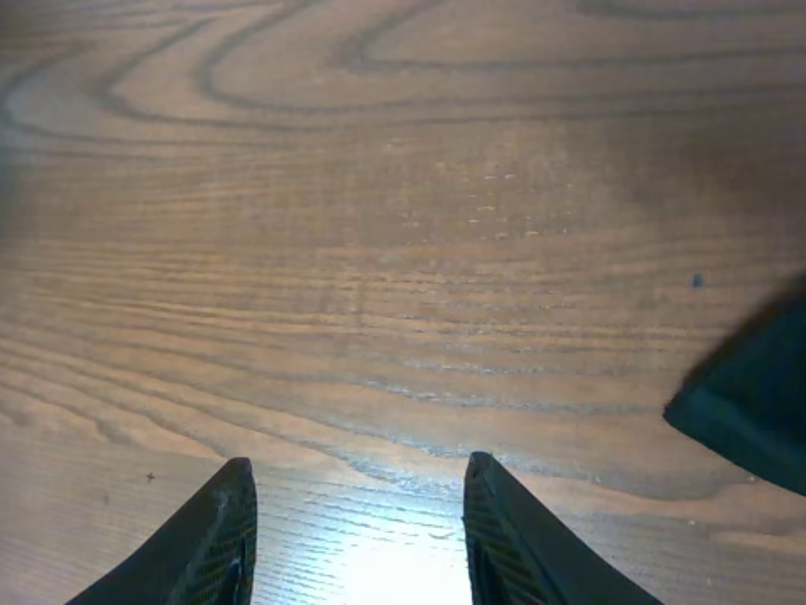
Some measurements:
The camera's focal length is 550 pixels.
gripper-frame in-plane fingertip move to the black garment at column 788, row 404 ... right: 6.7in; down: 2.1in
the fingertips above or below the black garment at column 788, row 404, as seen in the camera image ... below
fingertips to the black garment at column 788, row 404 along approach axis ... 4.2in
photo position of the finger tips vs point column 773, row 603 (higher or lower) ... higher
